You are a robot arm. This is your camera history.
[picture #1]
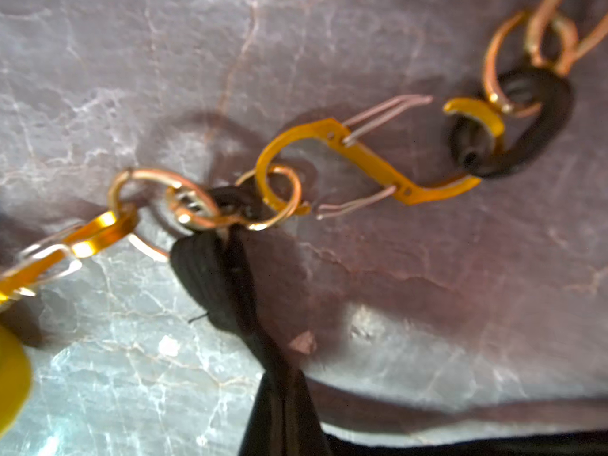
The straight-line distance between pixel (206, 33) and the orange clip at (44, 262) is 0.072 m.
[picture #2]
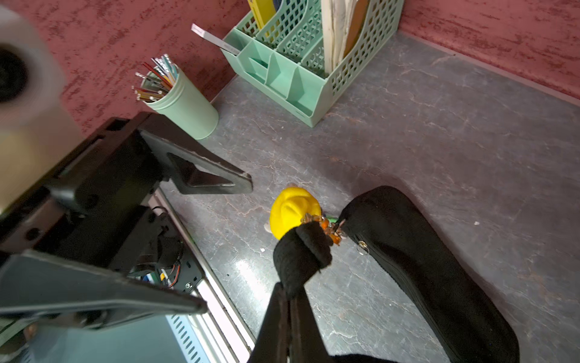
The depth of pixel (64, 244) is 0.112 m.
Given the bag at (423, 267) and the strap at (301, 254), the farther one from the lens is the bag.
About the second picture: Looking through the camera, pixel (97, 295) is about 0.085 m away.
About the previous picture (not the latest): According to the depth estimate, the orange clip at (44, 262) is 0.076 m from the camera.
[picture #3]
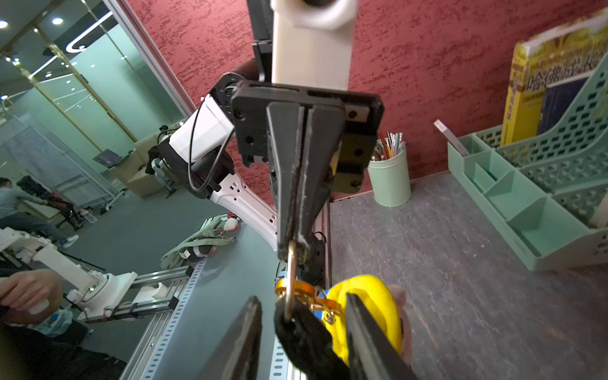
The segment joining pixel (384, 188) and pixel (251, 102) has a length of 0.539 m.
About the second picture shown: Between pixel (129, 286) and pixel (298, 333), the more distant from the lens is pixel (129, 286).
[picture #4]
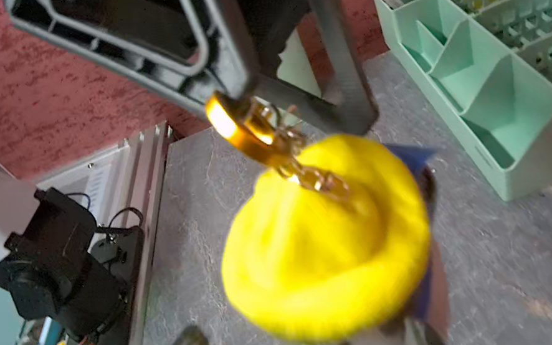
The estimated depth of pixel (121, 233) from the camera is 0.557 m.
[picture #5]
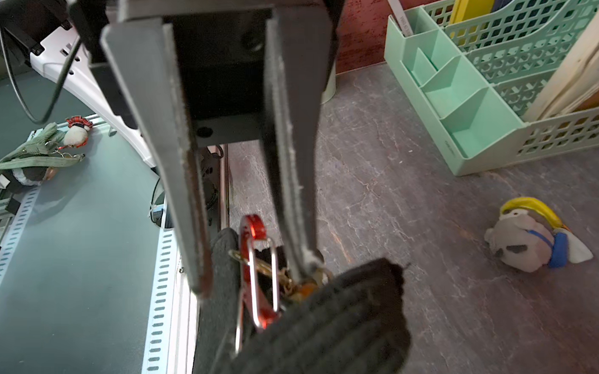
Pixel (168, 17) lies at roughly 0.082 m from the camera.
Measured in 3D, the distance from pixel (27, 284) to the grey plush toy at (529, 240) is 0.798 m.
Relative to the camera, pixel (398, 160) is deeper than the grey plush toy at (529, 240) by 0.145 m.
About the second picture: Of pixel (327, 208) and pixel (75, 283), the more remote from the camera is pixel (327, 208).
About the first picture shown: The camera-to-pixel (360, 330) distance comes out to 0.096 m.
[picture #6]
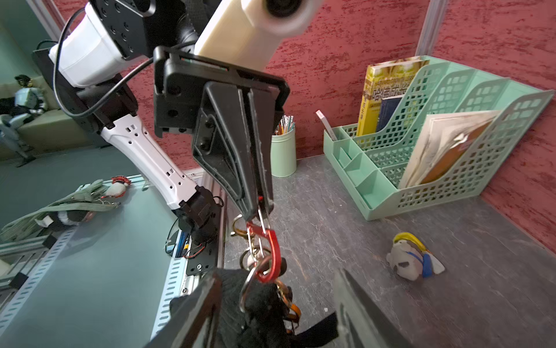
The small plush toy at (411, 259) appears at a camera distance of 0.382 m.
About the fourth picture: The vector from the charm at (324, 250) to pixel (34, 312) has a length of 0.418 m.
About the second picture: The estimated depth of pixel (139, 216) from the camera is 0.147 m.
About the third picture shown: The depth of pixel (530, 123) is 0.501 m.
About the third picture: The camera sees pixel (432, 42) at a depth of 0.506 m.
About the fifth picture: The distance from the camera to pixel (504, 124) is 0.468 m.
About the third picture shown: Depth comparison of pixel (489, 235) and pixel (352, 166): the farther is pixel (489, 235).
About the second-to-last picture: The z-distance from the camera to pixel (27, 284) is 0.470 m.
